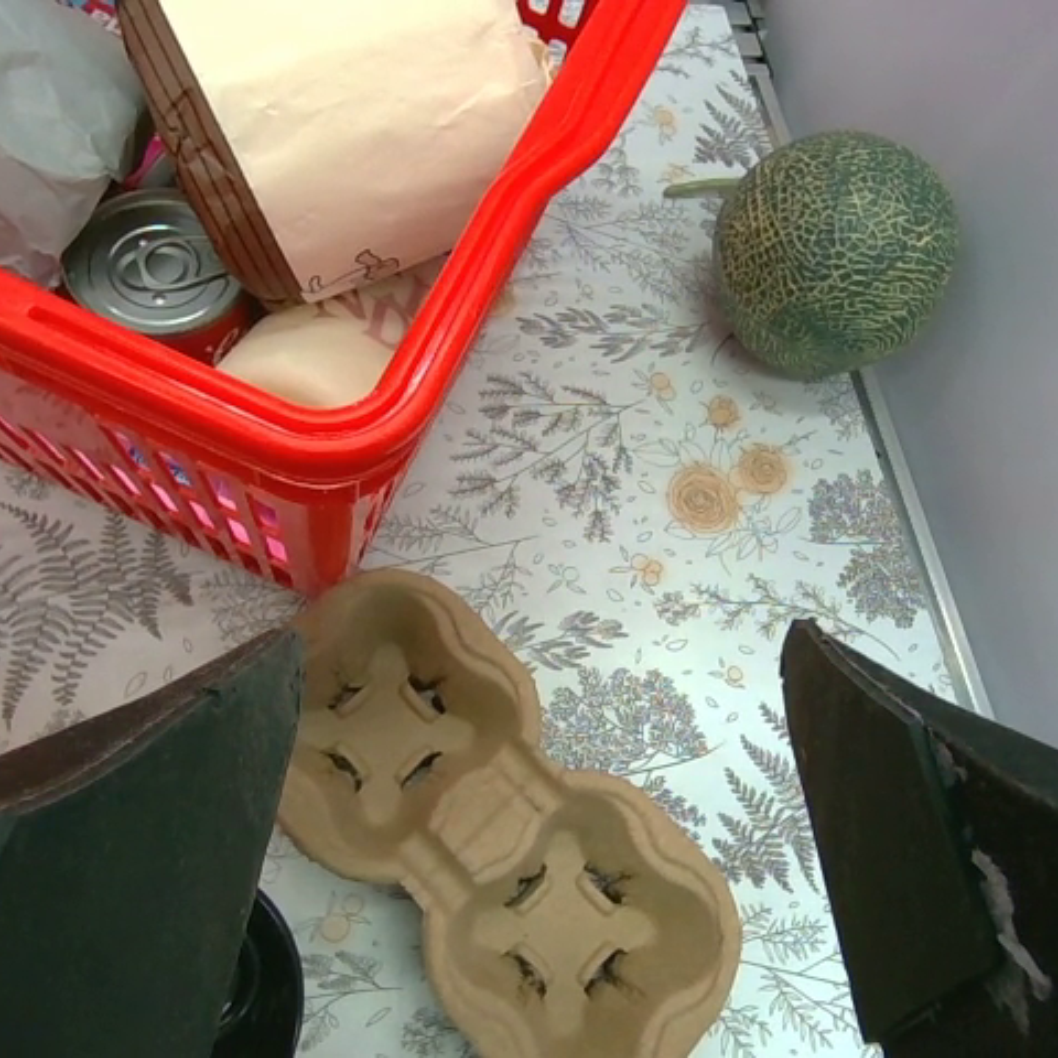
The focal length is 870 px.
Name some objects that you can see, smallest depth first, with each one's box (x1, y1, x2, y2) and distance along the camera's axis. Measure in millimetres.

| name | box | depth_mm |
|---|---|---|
| tin can | [62, 190, 253, 366] | 328 |
| brown cardboard cup holder | [280, 571, 741, 1058] | 349 |
| green melon | [712, 130, 959, 381] | 396 |

